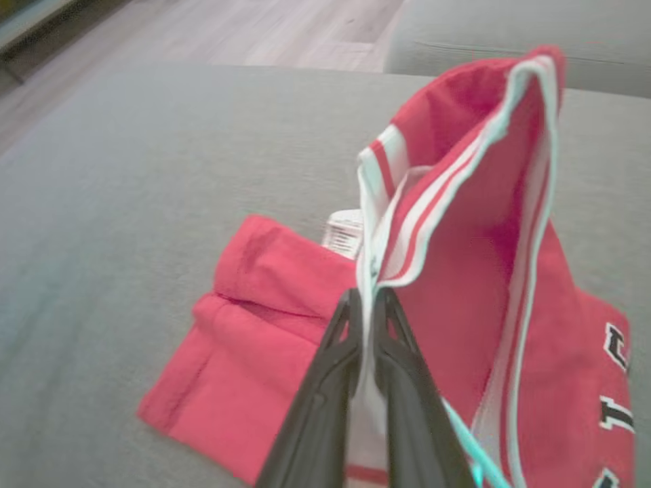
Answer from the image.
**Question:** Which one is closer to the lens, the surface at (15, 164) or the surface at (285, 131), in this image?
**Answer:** The surface at (285, 131).

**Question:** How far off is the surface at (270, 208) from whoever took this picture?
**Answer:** 283mm.

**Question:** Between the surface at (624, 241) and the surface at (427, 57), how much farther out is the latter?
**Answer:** 278mm.

